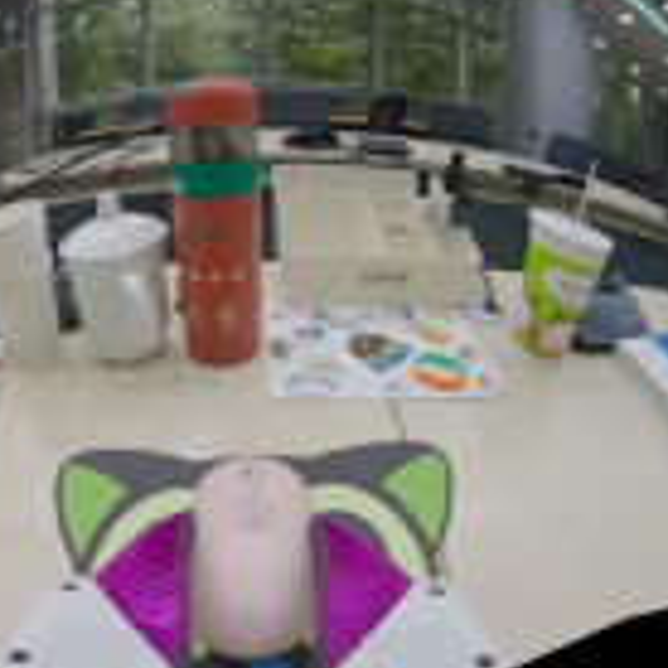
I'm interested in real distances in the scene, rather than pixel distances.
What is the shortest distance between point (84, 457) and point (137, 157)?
1.413 meters

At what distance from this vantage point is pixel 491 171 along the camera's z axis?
58.15 inches

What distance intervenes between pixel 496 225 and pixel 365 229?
1553 millimetres

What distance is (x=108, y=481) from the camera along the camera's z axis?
0.223 m

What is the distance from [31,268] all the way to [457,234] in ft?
1.400

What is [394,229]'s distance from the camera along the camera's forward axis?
0.458 metres

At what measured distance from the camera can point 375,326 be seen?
0.412 metres

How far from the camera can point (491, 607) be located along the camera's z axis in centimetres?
18.4

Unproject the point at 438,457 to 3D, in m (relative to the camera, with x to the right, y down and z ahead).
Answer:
(0.073, 0.081, 0.273)

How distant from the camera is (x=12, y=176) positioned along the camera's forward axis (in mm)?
1258

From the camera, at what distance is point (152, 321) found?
0.926ft

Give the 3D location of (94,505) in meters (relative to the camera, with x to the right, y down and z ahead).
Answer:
(-0.139, 0.103, 0.207)

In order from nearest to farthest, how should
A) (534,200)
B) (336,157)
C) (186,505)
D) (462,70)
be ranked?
1. (186,505)
2. (336,157)
3. (534,200)
4. (462,70)

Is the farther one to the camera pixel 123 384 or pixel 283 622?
pixel 123 384

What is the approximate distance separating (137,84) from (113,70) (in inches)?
14.39

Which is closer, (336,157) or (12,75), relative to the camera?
(336,157)

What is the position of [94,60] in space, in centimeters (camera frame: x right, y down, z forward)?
(-252.9, -324.6, 351.0)

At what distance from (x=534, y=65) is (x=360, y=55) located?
2.248 m

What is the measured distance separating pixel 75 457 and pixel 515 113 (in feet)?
14.577

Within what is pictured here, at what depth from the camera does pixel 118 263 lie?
267 millimetres

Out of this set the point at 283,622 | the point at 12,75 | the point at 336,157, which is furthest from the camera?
the point at 12,75

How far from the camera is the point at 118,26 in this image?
3.374 meters

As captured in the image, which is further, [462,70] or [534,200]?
[462,70]
